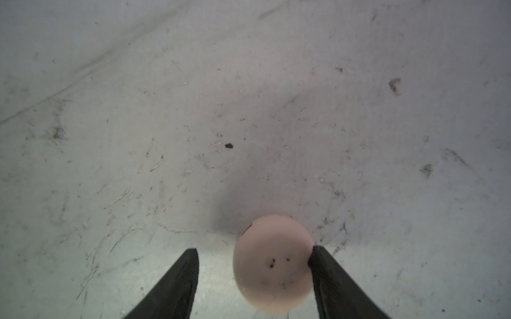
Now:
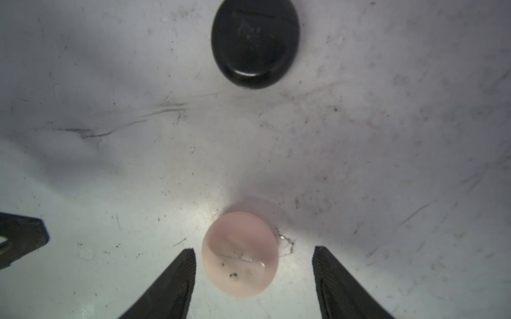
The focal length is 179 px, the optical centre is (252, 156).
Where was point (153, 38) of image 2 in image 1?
out of view
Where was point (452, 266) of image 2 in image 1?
out of view
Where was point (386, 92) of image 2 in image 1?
out of view
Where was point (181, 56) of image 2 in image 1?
out of view
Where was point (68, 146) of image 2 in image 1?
out of view
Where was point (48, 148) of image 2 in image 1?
out of view
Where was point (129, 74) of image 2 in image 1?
out of view
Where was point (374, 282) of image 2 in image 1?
out of view
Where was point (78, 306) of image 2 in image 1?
out of view
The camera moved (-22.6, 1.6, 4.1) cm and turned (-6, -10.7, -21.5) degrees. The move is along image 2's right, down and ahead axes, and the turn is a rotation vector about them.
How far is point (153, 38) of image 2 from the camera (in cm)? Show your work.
In image 1: out of view, so can't triangulate
Estimated depth ≈ 12.4 cm
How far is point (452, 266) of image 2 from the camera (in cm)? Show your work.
In image 1: out of view, so can't triangulate
Estimated depth ≈ 10.5 cm
